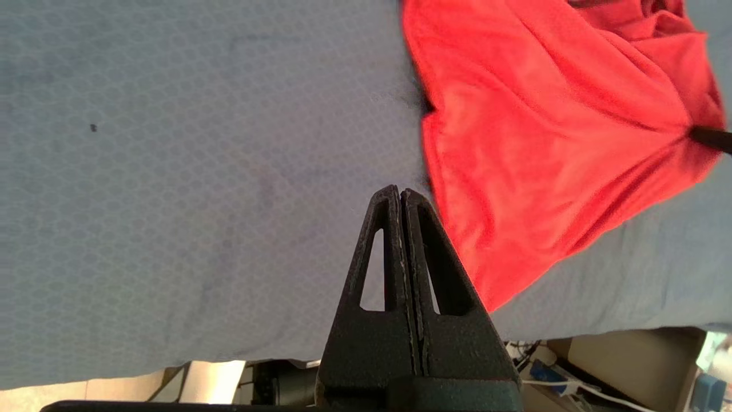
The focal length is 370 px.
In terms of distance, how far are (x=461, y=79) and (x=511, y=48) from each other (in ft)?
0.143

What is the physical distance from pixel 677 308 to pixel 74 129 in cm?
83.1

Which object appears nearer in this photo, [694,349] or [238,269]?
[238,269]

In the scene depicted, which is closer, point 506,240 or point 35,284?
point 35,284

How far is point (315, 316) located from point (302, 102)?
164 mm

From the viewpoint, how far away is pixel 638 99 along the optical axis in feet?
1.112

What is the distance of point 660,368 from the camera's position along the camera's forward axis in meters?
1.149

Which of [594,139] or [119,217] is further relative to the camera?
[594,139]

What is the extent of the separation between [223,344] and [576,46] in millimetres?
363

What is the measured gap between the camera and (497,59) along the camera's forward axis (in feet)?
0.926

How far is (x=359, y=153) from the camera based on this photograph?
27.1cm

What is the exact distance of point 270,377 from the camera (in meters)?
0.865

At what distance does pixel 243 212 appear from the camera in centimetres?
23.9

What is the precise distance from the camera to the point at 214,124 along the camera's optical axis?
21.8 centimetres

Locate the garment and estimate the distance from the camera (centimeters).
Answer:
(542, 131), 31.1 centimeters

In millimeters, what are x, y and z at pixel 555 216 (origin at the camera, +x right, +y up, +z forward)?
(176, -4, 344)

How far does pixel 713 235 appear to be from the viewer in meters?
0.655

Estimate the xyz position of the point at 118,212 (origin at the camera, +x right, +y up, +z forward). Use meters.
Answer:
(-0.136, 0.000, 0.205)
